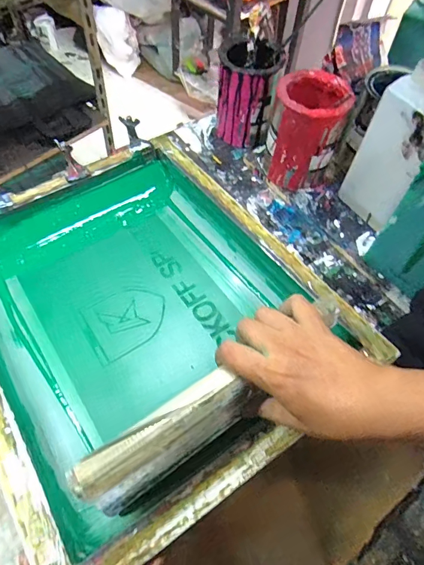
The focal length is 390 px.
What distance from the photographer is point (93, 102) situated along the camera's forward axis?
1326 mm

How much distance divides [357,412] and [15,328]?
413 mm

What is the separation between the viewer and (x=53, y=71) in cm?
143.0

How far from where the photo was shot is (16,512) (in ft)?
1.107

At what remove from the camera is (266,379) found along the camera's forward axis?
0.310m

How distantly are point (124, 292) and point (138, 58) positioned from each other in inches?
87.26

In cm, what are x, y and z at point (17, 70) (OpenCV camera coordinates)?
(-69.3, -75.5, 138.0)

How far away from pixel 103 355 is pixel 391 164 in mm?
454

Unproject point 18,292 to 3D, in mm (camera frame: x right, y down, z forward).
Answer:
(-263, 14, 524)

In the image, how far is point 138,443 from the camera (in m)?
0.297

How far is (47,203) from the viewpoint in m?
0.582

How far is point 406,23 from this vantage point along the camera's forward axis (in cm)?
60.8

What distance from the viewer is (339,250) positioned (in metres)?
0.598

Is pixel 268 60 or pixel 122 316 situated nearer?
pixel 122 316

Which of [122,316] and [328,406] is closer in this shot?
[328,406]

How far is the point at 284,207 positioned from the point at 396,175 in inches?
7.07

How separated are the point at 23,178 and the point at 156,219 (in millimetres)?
815

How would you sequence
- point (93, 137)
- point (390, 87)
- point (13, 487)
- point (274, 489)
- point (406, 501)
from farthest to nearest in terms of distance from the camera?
point (93, 137) → point (274, 489) → point (390, 87) → point (406, 501) → point (13, 487)

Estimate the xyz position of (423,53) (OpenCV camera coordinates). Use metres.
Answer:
(0.331, -0.359, 0.605)

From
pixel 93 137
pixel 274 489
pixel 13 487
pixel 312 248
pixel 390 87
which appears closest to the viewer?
pixel 13 487

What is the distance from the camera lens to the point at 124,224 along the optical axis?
592 millimetres

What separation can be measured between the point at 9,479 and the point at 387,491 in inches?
18.34

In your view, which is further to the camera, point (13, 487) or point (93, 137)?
point (93, 137)
